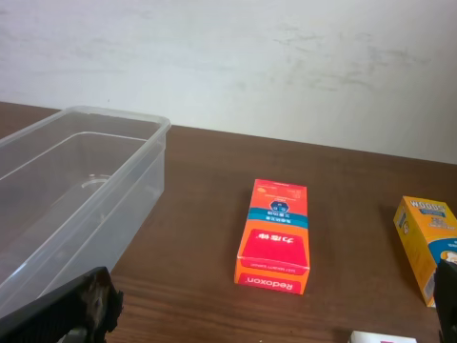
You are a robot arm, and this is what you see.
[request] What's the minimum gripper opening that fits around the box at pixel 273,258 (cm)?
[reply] About 6.5 cm across.
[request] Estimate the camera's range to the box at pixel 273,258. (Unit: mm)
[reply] Looks like 286 mm.
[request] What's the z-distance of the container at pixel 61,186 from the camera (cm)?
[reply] Looks like 38.5 cm.
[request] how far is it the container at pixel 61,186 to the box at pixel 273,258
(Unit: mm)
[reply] About 287 mm, straight-line.
